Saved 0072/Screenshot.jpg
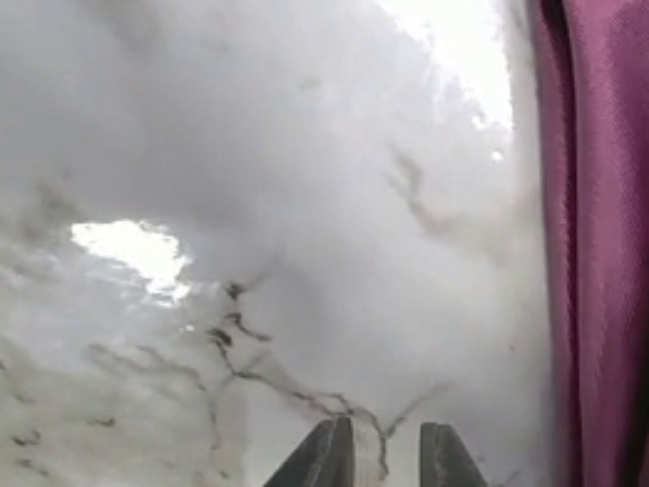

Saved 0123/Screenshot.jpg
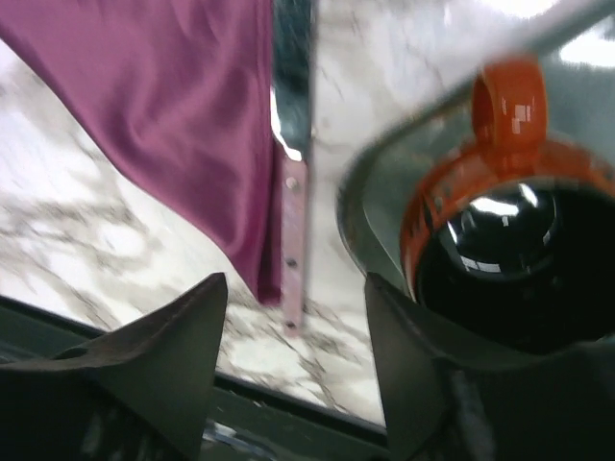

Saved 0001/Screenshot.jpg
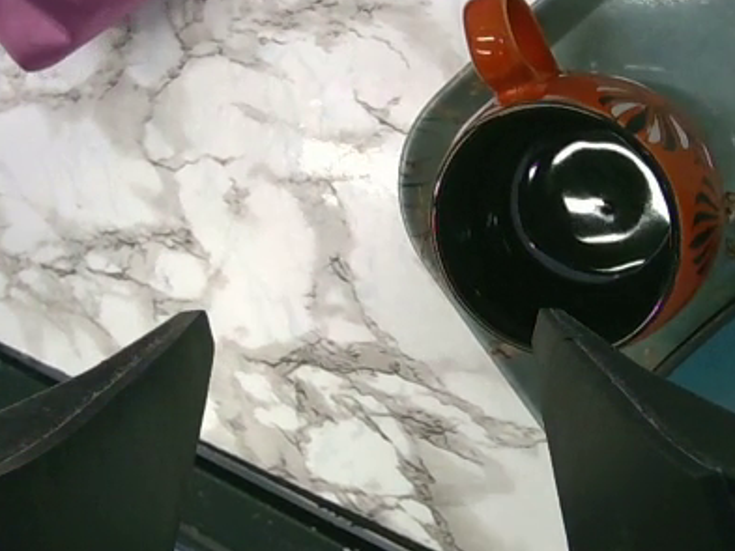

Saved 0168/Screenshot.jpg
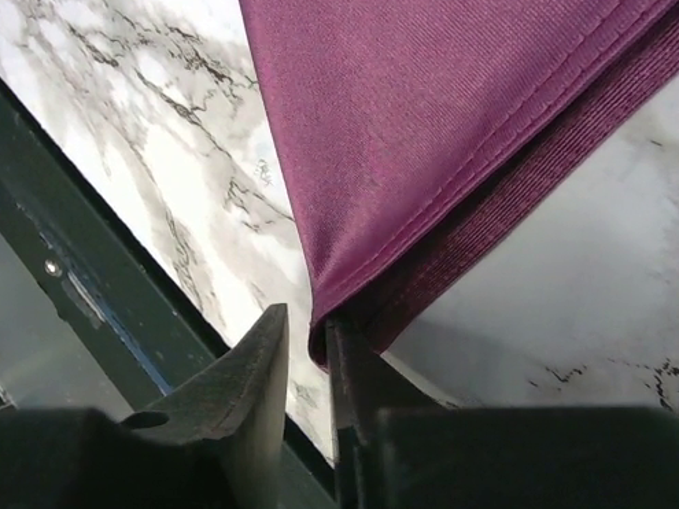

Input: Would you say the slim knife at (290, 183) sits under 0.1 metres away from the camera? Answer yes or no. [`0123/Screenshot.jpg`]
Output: no
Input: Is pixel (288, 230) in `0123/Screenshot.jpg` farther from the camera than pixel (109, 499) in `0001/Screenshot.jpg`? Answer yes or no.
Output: yes
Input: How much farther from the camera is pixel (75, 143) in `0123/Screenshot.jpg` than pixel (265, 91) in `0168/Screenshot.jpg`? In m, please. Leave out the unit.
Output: 0.080
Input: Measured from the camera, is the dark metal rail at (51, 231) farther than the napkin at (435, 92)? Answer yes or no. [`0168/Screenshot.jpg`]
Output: yes
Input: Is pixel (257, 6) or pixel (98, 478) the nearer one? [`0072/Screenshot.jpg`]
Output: pixel (257, 6)
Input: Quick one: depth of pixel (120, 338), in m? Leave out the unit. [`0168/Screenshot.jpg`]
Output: 0.282
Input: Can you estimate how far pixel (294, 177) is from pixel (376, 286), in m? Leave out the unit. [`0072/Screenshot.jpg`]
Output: 0.030
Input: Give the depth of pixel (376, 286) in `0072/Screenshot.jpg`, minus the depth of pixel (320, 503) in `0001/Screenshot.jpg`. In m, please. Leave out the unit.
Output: -0.182
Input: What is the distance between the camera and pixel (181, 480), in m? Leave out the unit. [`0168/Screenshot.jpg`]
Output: 0.048
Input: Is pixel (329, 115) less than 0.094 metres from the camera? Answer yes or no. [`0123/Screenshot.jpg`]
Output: no
